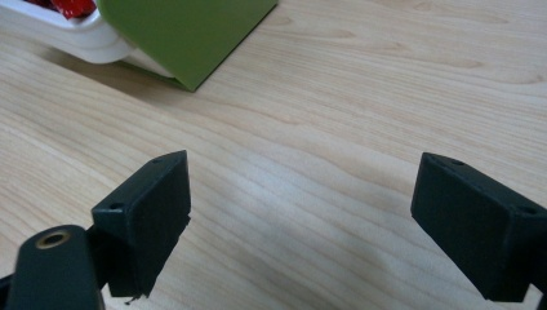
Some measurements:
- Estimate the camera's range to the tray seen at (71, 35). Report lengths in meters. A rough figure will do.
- approx. 0.11m
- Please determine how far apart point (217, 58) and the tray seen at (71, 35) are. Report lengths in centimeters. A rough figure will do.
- approx. 9cm
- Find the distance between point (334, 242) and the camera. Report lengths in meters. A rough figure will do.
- approx. 0.12m
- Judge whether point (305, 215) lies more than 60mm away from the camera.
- yes
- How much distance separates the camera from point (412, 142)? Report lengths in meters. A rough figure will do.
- approx. 0.15m
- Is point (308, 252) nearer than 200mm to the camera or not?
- yes
